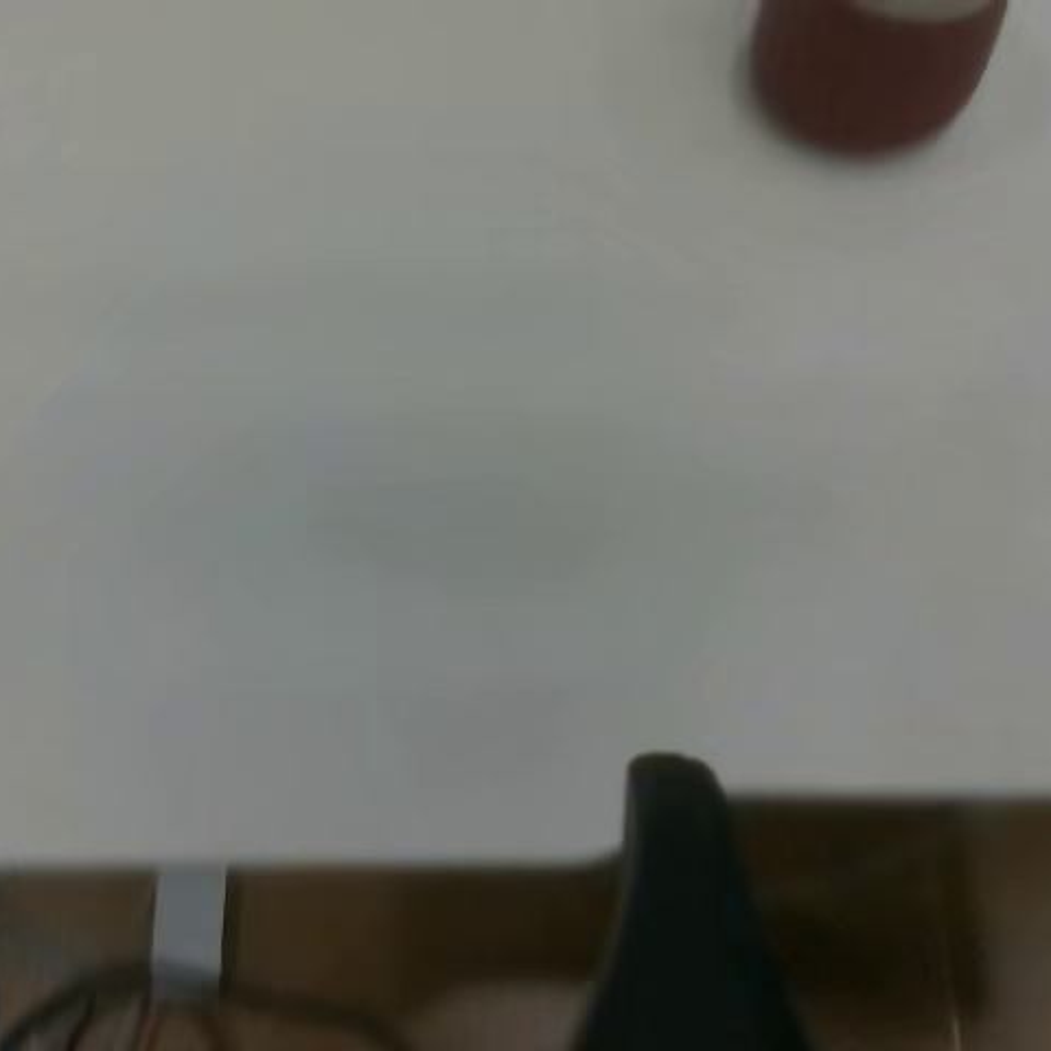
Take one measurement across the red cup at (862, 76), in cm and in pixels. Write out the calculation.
Physical span ≈ 8.6 cm
Edges: (754, 76), (982, 76)
Span in the image = 982 − 754 = 228 px
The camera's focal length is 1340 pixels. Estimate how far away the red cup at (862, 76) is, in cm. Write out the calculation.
Distance = focal length × physical span ÷ span in the image = 1340 × 8.6 ÷ 228 = 50.5 cm
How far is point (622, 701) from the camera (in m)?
0.468
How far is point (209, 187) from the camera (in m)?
0.537
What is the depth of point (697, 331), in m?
0.519
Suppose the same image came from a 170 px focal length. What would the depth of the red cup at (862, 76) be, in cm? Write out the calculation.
Distance = focal length × physical span ÷ span in the image = 170 × 8.6 ÷ 228 = 6.4 cm
